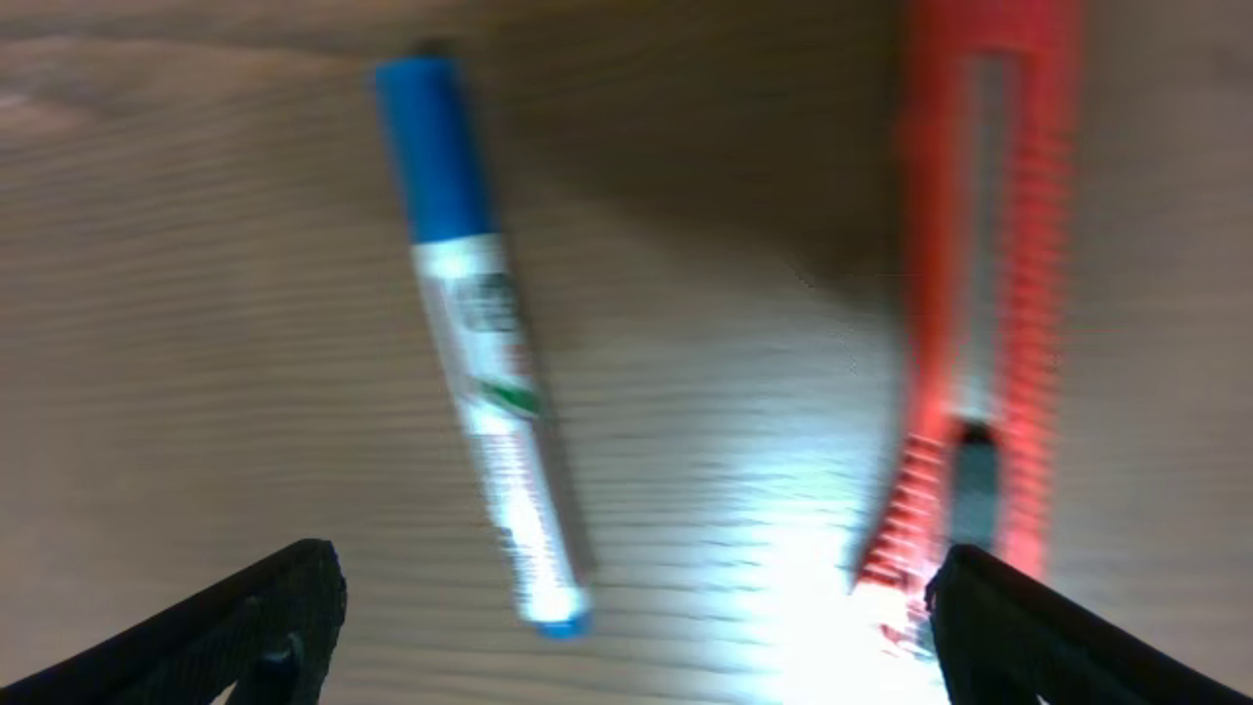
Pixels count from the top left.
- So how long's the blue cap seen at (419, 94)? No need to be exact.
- 4 cm, roughly.
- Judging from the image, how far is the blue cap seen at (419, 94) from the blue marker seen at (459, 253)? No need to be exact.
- About 3 cm, straight-line.
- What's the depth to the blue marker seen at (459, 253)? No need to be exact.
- Roughly 14 cm.
